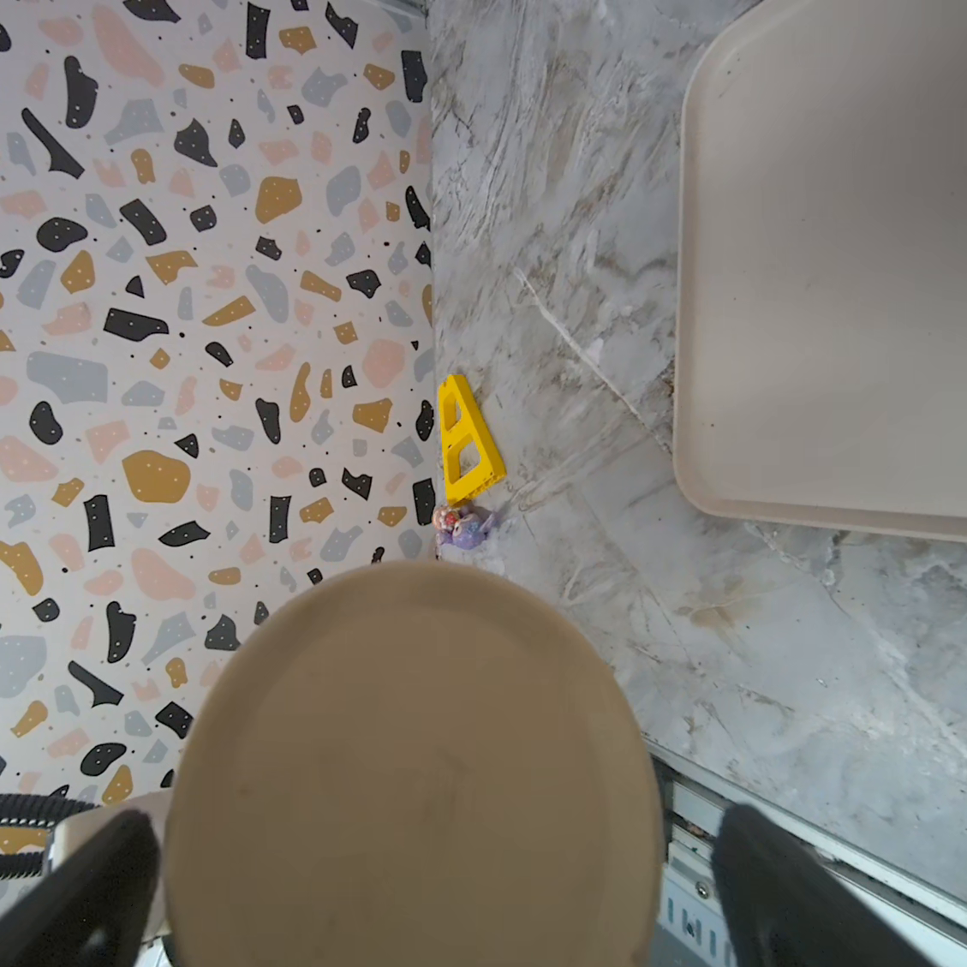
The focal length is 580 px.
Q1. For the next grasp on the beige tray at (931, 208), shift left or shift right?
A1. right

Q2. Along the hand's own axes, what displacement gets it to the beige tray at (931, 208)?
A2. Right: 228 millimeters, up: 86 millimeters, forward: 237 millimeters

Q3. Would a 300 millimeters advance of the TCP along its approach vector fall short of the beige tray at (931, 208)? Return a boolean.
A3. False

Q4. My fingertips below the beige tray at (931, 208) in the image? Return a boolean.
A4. True

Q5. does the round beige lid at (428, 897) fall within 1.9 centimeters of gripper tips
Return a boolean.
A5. True

